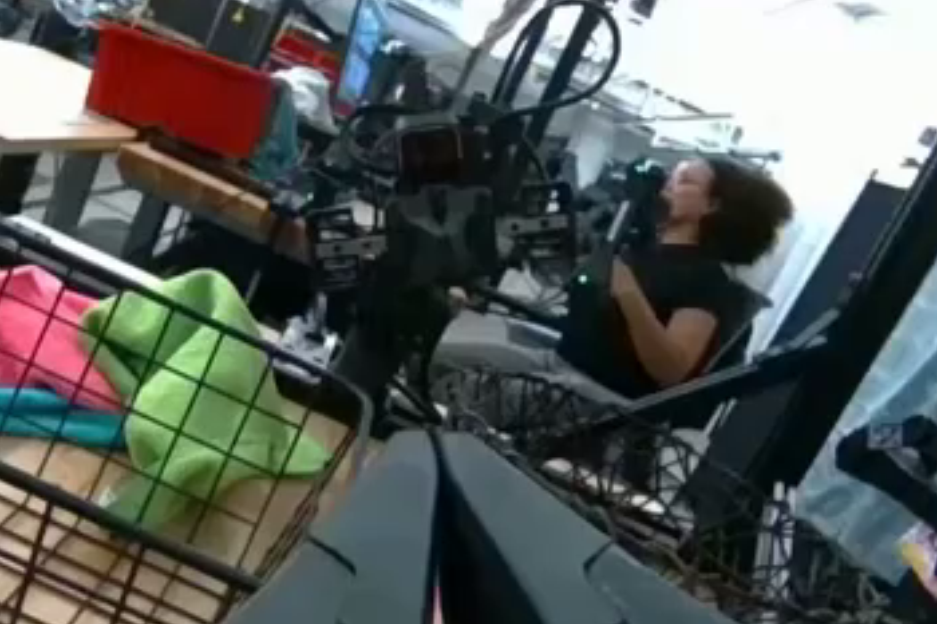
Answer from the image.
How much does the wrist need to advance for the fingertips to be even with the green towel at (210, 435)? 0.340 m
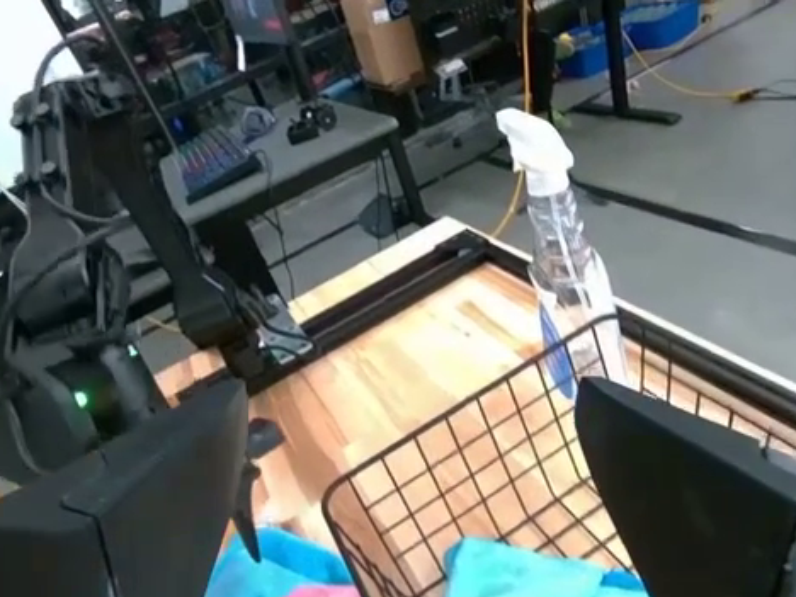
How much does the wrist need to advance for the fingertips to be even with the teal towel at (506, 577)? 0.175 m
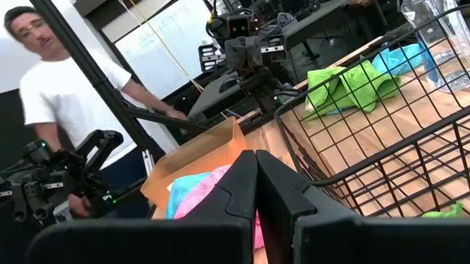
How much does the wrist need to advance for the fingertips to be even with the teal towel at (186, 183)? 0.337 m
